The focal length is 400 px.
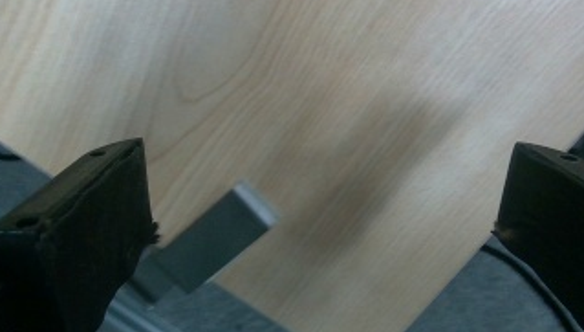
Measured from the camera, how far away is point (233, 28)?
0.131 meters

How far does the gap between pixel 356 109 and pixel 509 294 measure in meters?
0.762

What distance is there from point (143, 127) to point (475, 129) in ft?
0.381

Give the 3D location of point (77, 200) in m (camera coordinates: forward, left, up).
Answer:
(0.068, 0.037, -0.006)

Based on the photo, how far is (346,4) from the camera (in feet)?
0.415

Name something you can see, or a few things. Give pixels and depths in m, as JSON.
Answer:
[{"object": "metal bracket", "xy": [215, 232], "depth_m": 0.150}]

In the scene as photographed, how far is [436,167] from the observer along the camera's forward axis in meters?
0.139

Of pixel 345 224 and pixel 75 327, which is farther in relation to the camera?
pixel 345 224

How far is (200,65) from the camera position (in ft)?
0.444

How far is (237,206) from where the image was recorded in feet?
0.482

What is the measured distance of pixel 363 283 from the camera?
154 mm

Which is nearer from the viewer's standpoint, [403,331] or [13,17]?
[13,17]

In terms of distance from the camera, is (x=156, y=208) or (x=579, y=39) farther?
(x=156, y=208)

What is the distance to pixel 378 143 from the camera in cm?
13.8

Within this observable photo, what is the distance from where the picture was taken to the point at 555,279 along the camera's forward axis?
0.081 metres

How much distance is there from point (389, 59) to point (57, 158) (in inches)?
4.97

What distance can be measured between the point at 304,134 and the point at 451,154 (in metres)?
0.051

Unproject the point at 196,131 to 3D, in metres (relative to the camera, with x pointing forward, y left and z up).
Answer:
(0.142, 0.034, 0.013)
